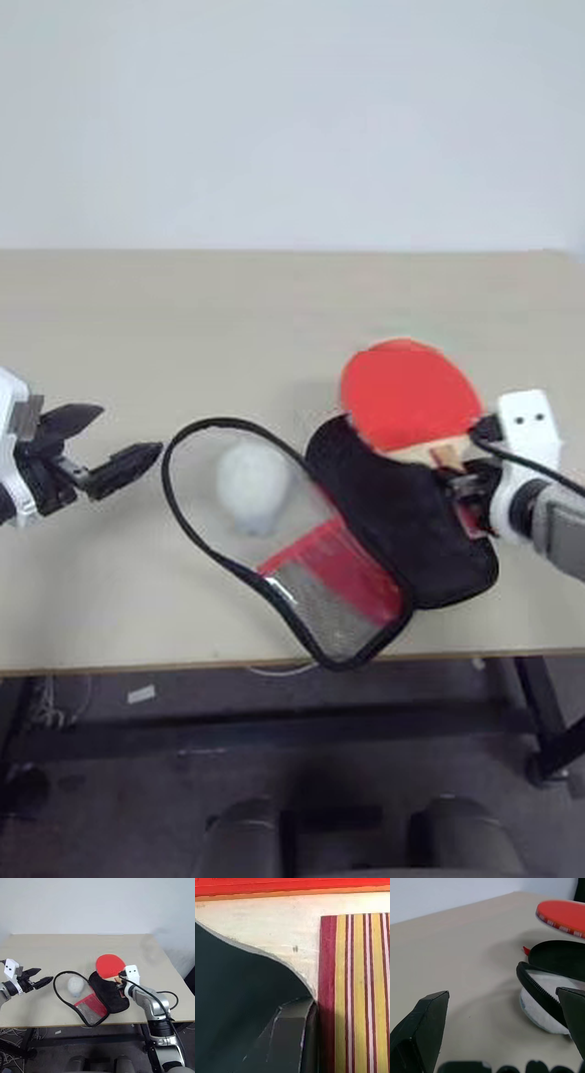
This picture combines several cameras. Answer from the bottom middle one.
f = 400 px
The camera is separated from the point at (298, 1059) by 6.9 cm.
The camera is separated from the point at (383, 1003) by 8.9 cm.
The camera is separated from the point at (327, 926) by 10.4 cm.
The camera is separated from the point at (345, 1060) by 8.5 cm.
